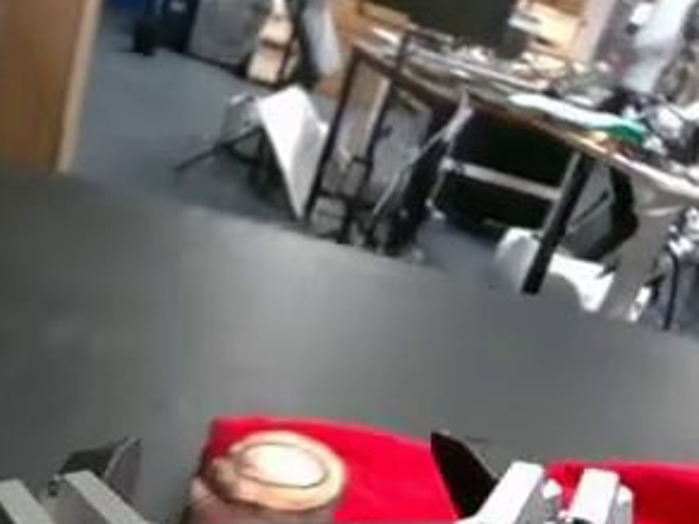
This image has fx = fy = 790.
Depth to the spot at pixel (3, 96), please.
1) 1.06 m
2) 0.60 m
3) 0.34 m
1) 1.06 m
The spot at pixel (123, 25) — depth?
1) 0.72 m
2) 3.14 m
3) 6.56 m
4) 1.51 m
3) 6.56 m
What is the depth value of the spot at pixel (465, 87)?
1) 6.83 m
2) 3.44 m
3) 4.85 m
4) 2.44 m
4) 2.44 m
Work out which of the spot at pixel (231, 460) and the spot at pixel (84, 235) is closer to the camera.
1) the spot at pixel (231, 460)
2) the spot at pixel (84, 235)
1) the spot at pixel (231, 460)
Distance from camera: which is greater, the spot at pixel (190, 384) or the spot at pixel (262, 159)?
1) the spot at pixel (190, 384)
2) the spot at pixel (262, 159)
2) the spot at pixel (262, 159)
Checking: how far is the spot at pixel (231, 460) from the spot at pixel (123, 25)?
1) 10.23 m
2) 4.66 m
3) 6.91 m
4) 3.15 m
3) 6.91 m
